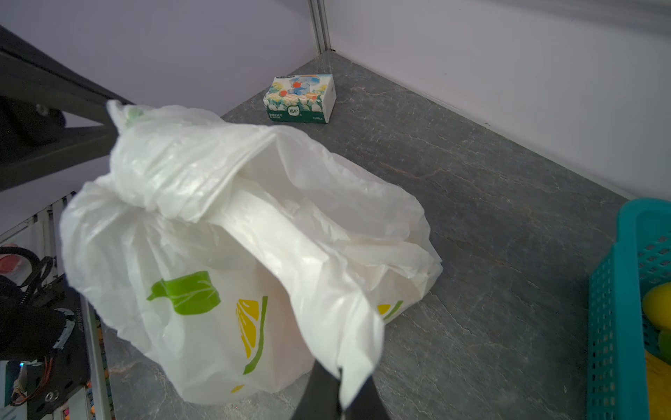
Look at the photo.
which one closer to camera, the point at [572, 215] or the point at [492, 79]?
The point at [572, 215].

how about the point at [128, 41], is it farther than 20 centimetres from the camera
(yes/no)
Yes.

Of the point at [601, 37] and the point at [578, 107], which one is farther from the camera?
The point at [578, 107].

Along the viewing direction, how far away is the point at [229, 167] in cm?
8.3 centimetres.

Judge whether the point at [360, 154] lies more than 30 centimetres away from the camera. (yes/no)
Yes.

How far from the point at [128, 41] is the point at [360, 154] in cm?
48.8 centimetres.

